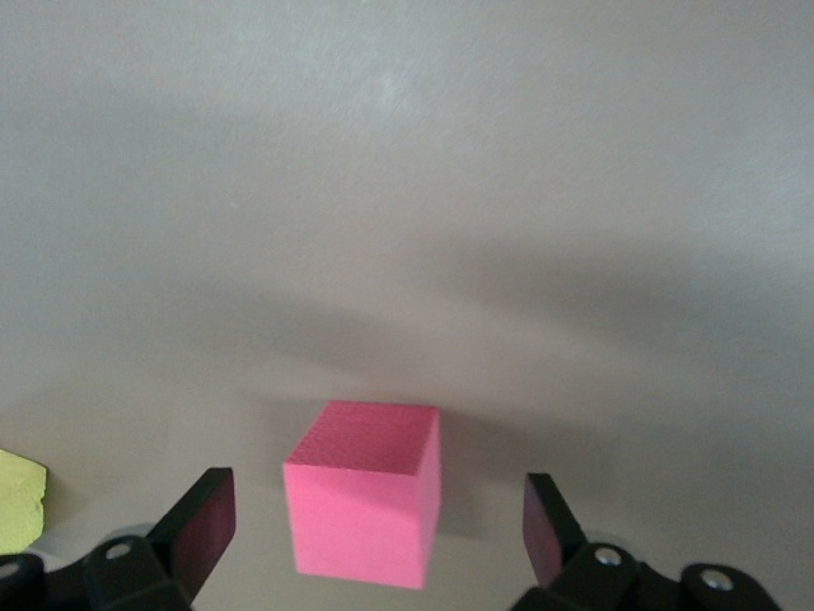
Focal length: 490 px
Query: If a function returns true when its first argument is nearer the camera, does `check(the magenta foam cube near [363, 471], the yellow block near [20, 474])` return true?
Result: Yes.
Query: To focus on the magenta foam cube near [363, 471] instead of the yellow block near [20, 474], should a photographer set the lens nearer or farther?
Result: Nearer.
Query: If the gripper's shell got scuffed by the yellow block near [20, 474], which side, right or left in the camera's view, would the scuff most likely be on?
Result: Left.
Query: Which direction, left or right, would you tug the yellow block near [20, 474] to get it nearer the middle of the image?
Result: Right.
